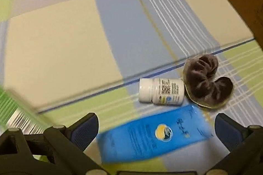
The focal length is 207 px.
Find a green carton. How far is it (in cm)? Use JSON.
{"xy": [0, 105], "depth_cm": 13.8}
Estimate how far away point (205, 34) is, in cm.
30.0
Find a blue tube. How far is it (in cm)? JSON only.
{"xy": [154, 138], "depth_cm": 19.6}
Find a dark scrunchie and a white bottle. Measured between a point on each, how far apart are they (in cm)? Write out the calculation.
Dark scrunchie: pixel (206, 81), depth ≈ 21.2 cm
White bottle: pixel (161, 91), depth ≈ 21.2 cm
Gap across the image ≈ 4.8 cm
Depth gap = 21.2 − 21.2 = 0.0 cm
Distance = √(gap across the image² + depth gap²) = √(4.8² + 0.0²) = 4.8 cm
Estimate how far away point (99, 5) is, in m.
0.302
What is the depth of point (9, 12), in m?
0.269
